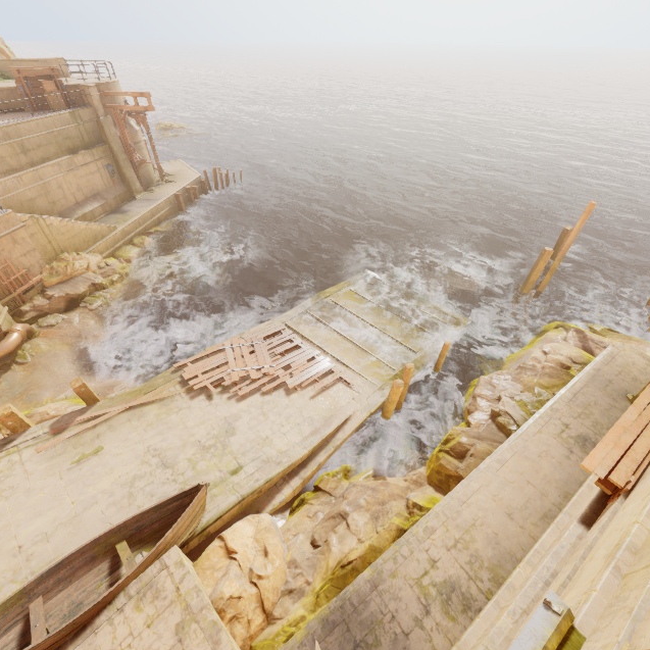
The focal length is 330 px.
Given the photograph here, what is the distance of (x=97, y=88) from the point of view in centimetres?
2170

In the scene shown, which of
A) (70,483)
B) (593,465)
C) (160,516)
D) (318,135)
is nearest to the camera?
(593,465)

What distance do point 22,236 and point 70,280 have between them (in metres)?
2.81

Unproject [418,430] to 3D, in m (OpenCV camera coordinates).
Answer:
(3.73, 4.19, 13.00)

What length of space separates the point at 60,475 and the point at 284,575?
22.0 ft

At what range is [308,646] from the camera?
5700 millimetres

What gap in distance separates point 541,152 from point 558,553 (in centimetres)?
5602

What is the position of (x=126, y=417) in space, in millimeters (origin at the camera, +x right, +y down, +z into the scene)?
(-6563, 3064, 10748)

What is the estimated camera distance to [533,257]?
935 inches

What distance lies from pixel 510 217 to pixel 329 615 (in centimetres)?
3186

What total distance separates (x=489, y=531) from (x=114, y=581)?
8276mm

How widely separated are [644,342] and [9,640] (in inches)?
910

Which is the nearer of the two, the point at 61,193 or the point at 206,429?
the point at 206,429

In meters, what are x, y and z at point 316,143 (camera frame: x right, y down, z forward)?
(-1.23, -27.19, 48.95)

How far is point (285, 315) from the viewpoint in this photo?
16825mm

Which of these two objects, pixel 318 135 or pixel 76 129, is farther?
pixel 318 135

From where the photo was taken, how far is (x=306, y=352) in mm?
14434

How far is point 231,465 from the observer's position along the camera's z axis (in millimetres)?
9800

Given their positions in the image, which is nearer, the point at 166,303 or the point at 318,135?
the point at 166,303

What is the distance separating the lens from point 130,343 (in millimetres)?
16122

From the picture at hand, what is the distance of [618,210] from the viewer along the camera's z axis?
30.5 meters

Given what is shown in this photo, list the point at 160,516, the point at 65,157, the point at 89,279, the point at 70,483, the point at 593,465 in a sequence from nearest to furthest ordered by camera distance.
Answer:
the point at 593,465 → the point at 160,516 → the point at 70,483 → the point at 89,279 → the point at 65,157

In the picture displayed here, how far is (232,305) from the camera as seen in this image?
18.8 metres
